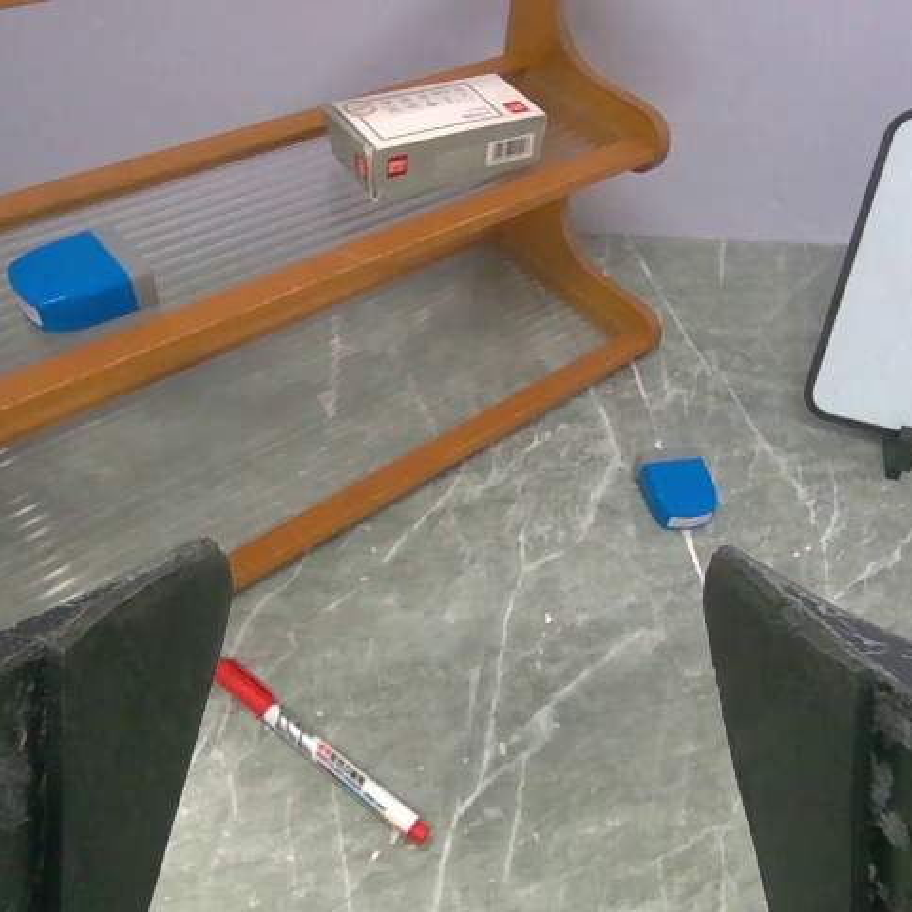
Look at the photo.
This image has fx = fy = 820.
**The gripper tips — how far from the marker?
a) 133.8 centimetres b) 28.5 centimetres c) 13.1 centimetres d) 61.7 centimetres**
b)

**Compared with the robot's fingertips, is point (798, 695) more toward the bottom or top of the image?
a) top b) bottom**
b)

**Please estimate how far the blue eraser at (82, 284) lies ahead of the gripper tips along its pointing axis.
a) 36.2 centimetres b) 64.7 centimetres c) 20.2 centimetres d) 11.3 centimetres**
c)

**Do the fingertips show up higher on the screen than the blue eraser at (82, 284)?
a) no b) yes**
a)

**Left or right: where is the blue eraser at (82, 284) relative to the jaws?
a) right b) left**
b)

